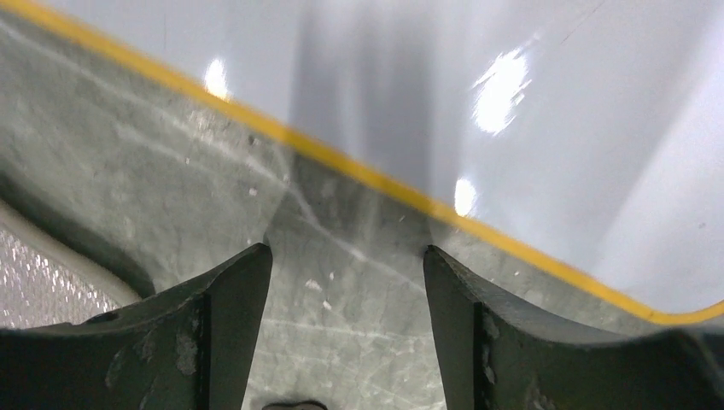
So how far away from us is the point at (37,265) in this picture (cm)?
14.0 centimetres.

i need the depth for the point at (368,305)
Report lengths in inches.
6.5 inches.

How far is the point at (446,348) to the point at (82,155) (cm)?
14.4 centimetres.

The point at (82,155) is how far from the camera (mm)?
133 millimetres.

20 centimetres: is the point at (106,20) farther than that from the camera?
No.

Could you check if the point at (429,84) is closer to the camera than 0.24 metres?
Yes.

